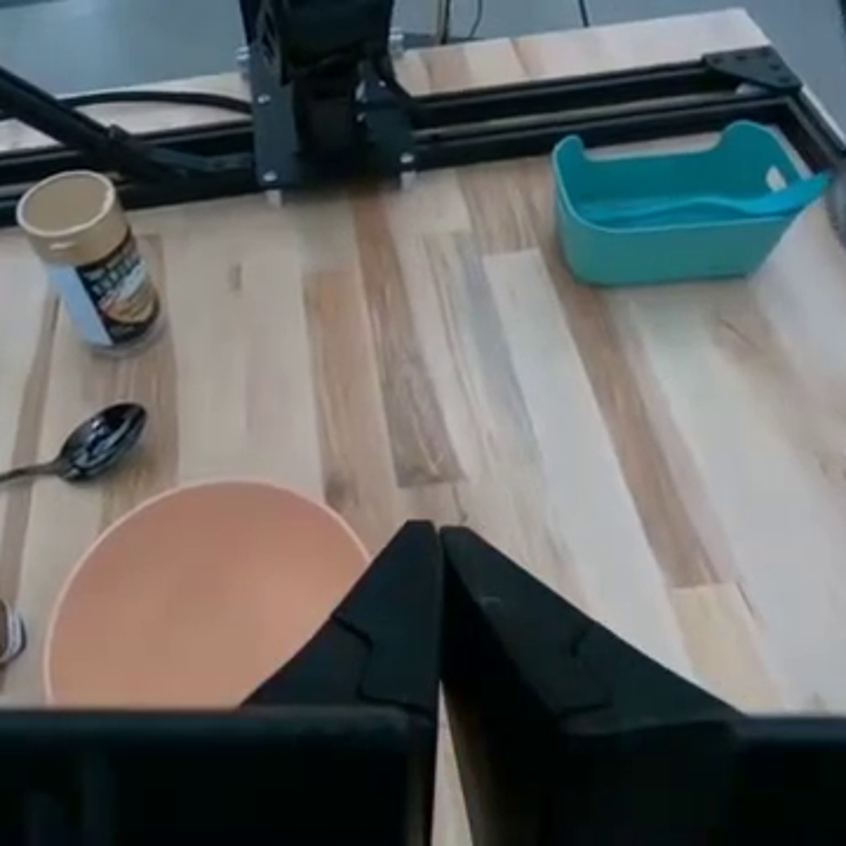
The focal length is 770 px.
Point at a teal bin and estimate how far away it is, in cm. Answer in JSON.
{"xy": [654, 198], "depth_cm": 56.1}
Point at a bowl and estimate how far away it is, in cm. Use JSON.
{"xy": [210, 583], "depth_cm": 39.6}
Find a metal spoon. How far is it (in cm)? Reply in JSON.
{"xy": [104, 435], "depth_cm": 46.1}
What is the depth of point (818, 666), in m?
0.378
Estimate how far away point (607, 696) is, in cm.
5.9
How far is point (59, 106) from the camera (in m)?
0.543
